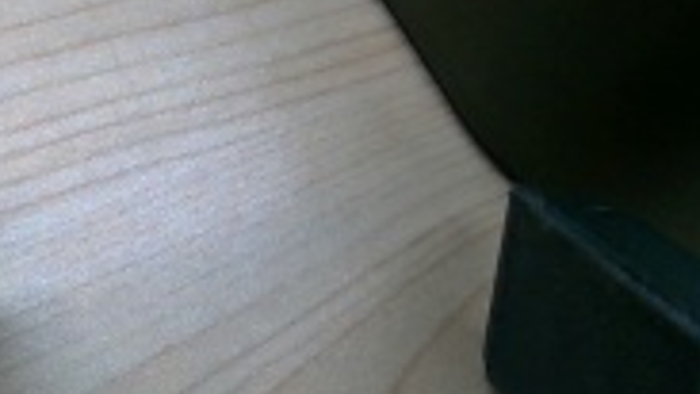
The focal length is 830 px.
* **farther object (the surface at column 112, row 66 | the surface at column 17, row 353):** The surface at column 112, row 66
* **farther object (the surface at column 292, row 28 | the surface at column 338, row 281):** The surface at column 292, row 28
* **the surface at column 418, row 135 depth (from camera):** 12 cm
